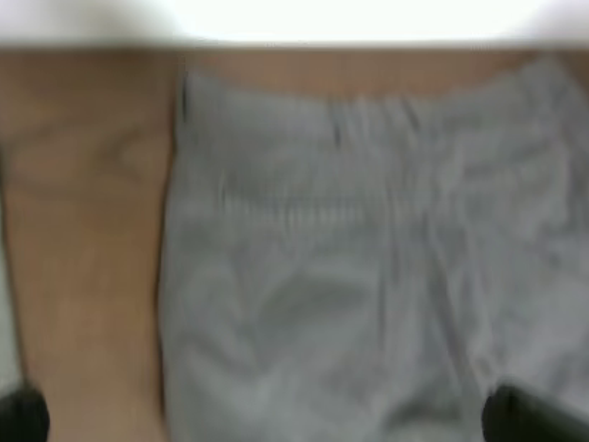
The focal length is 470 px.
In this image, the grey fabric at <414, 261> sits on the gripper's right.
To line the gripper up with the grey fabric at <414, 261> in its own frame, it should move 13.1 cm right and 12.6 cm down.
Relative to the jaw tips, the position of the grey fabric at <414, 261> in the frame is higher.
